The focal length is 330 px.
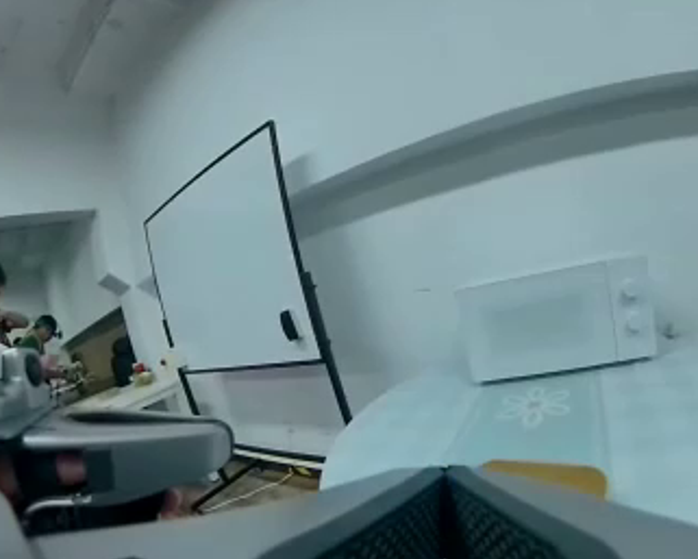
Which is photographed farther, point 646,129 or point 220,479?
point 220,479

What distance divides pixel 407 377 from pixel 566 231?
86.6 centimetres

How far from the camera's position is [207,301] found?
161.8cm

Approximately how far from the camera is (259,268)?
1.331 meters

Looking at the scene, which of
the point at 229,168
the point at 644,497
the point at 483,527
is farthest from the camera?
the point at 229,168

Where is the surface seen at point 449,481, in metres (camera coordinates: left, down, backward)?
(-0.028, 0.064, -0.089)

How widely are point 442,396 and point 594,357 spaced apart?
387mm

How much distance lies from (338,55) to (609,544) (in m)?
1.482

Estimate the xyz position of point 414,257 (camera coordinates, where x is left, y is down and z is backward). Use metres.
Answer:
(-0.247, -0.087, -1.258)

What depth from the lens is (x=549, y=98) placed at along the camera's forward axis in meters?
0.765

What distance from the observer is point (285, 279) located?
124.7cm

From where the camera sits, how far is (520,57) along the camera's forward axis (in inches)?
31.36

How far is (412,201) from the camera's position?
1233 mm

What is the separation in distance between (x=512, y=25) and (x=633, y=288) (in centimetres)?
87.1

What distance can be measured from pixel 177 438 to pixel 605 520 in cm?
18.3

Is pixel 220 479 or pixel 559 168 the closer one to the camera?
pixel 559 168

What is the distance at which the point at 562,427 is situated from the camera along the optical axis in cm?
44.5

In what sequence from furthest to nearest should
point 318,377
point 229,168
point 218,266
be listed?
1. point 318,377
2. point 218,266
3. point 229,168

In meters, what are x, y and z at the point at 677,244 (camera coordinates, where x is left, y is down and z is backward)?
(-0.970, -0.136, -0.671)

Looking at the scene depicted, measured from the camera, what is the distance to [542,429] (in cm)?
46.5

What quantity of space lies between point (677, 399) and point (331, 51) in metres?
1.544

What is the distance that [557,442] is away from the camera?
0.413 m

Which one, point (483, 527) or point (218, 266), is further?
point (218, 266)
